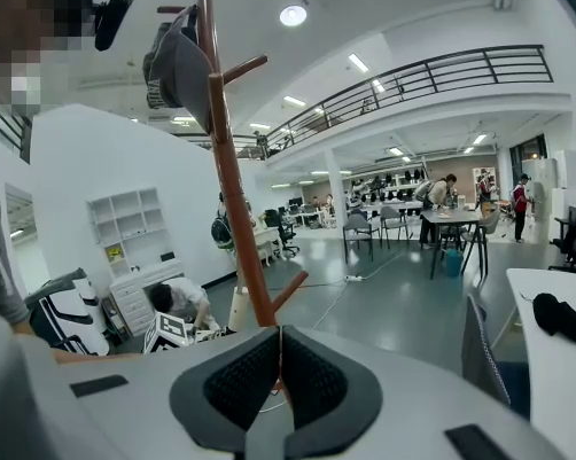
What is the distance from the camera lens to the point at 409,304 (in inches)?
60.08

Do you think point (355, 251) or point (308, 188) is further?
point (308, 188)

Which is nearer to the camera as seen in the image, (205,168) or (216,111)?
(216,111)

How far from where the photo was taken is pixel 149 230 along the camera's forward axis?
6.922 ft

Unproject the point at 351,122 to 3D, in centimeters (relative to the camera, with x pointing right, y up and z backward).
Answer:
(139.6, 239.2, -340.5)

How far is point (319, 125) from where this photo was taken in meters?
4.14

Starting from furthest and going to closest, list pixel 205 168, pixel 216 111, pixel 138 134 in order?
pixel 205 168
pixel 138 134
pixel 216 111

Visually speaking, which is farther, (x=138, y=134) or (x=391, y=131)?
(x=391, y=131)

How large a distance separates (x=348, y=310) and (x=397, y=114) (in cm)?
366.6

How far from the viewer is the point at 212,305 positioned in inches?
91.86

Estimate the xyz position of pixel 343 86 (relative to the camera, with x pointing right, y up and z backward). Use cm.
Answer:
(210.6, 548.4, -545.1)

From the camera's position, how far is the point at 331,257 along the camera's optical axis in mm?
3391

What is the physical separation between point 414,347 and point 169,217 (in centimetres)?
336.6

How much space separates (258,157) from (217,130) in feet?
20.00

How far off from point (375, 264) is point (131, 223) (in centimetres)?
378.7

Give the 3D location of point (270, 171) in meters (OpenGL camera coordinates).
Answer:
(-0.576, 1.922, -5.536)

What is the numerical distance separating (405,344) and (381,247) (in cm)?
252.8

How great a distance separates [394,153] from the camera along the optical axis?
471.3 centimetres

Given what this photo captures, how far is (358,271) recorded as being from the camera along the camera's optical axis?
254.4 centimetres

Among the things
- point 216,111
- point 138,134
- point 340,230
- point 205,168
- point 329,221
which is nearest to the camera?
point 216,111

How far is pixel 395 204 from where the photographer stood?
3776 millimetres

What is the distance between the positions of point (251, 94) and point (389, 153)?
4918 mm

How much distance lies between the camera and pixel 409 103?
252.5 centimetres
